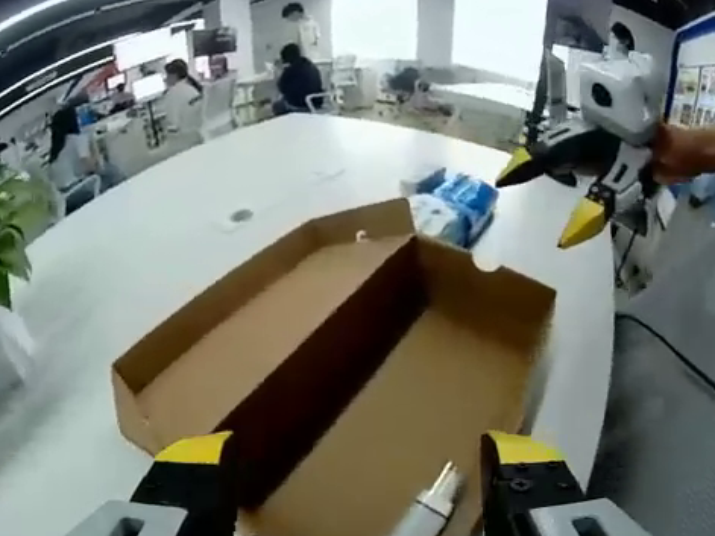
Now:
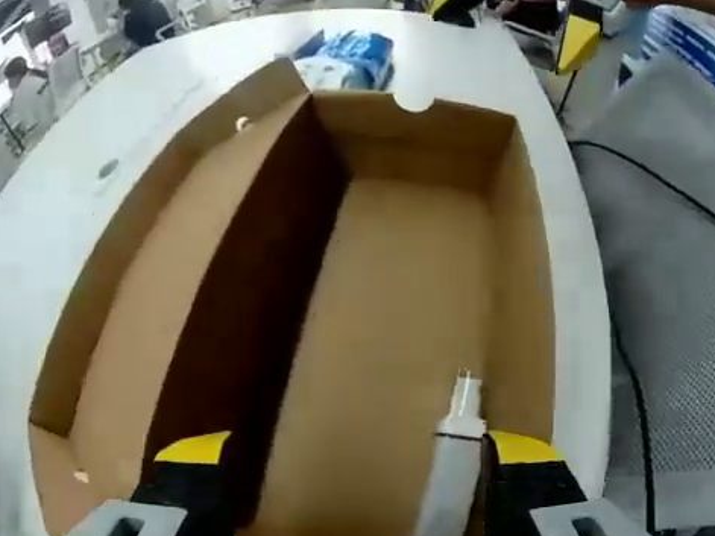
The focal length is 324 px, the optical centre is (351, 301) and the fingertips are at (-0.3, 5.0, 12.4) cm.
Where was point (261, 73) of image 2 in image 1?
[385, 205]
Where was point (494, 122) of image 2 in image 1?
[538, 292]
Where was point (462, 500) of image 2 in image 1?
out of view
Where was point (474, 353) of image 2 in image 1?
[467, 457]
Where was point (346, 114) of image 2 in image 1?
[436, 259]
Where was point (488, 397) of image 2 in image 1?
[463, 490]
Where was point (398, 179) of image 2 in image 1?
[461, 320]
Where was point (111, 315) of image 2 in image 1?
[204, 340]
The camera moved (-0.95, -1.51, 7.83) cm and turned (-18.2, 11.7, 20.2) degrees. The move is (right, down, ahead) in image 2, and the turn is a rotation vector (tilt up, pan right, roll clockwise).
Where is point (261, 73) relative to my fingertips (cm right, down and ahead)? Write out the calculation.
In image 1: (385, 205)
Lens distortion: too large to triangulate
Estimated depth ≈ 19.8 cm
Right of the camera ≈ -6.9 cm
Down from the camera ≈ -17.7 cm
From the fingertips = (right, down, depth) − fingertips = (-6.9, -17.7, 19.8) − (-0.3, 5.0, 12.4) = (-6.6, -22.7, 7.4) cm
Would closing now pinch that exact spot? no
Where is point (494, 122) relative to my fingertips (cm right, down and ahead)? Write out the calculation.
In image 1: (538, 292)
Lens distortion: significant, but it mostly cancels in the depth
With the camera's turn undone = (538, 292) rotated by (18.2, -11.7, -20.2) degrees = (439, 137)
Parallax in x = 439 − 494 = -55 px
Pixels from centre = 439 − 351 = 88 px
Depth = (focal length × move right − pixels from centre × move ahead) ÷ parallax = (324 × (-0.95) − 88 × 7.83) ÷ (-55) = (-307.8 − 689.04) ÷ (-55) = -996.84 ÷ (-55) = 18.1 cm
Right of the camera ≈ 9.8 cm
Down from the camera ≈ -12.3 cm
From the fingertips = (right, down, depth) − fingertips = (9.8, -12.3, 18.1) − (-0.3, 5.0, 12.4) = (10.1, -17.3, 5.7) cm
Would closing now pinch that exact spot? no
